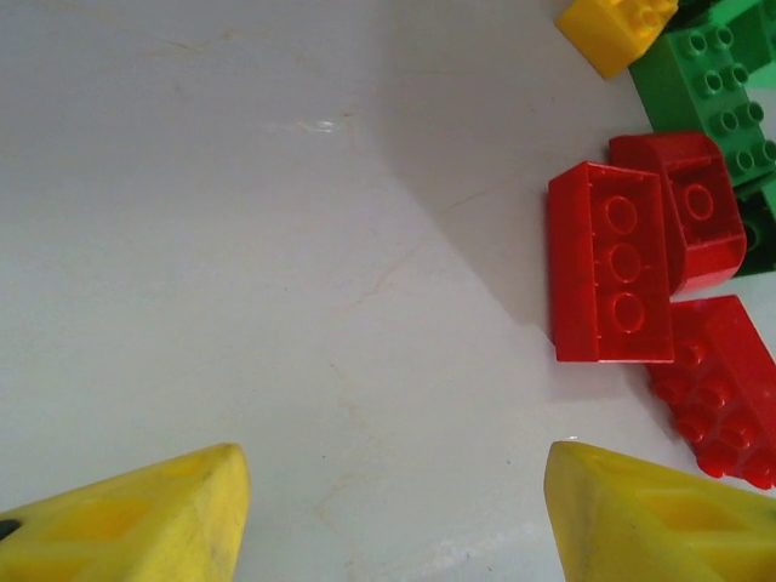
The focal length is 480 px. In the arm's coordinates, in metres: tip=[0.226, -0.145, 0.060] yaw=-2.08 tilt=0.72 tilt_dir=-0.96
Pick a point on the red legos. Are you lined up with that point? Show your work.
Red legos: at (610, 261)
Where the gripper would land if lowered straight down: (339, 440)
Error right in the image: about 0.081 m
Error up in the image: about 0.053 m
Image right, in the arm's axes = (cos(yaw), sin(yaw)) = (cos(-2.08), sin(-2.08)) = (-0.487, -0.873)
Image up, in the arm's axes = (-sin(yaw), cos(yaw)) = (0.873, -0.487)
Move = error right * image right + error up * image up = 0.081 * (-0.487, -0.873) + 0.053 * (0.873, -0.487) = (0.007, -0.097) m
Goal = tip + move = (0.226, -0.145) + (0.007, -0.097) = (0.233, -0.242) m
Distance to move = sqrt(0.007^2 + (-0.097)^2) = 0.097 m
Lined up (within 0.02 m)? 0.097 >= 0.02, so no
